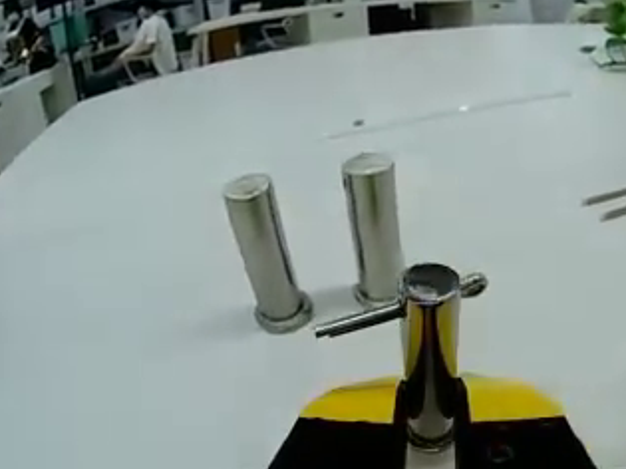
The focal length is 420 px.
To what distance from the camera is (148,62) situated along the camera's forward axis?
12.541 ft

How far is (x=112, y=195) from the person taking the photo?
0.340m

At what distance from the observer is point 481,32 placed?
831mm

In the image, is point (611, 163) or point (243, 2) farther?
point (243, 2)

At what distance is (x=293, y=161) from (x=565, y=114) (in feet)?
0.863

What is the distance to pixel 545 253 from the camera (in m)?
0.187

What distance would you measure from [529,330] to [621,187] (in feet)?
0.492

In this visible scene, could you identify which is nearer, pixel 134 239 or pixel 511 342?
pixel 511 342

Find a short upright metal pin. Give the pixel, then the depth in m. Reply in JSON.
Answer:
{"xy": [434, 332], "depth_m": 0.089}

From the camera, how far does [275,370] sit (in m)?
0.163

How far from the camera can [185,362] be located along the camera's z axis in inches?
6.86

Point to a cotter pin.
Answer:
(392, 309)

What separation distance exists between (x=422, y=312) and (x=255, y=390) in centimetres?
9.5

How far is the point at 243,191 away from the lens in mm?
154

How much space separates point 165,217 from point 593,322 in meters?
0.267

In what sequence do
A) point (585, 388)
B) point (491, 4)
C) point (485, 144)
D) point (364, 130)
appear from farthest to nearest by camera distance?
point (491, 4) > point (364, 130) > point (485, 144) > point (585, 388)

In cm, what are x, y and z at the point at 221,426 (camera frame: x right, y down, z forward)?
(-3.7, 7.1, 14.4)

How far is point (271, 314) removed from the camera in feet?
0.593

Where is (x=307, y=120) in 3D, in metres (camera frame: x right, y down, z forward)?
(-0.008, -0.115, 0.418)
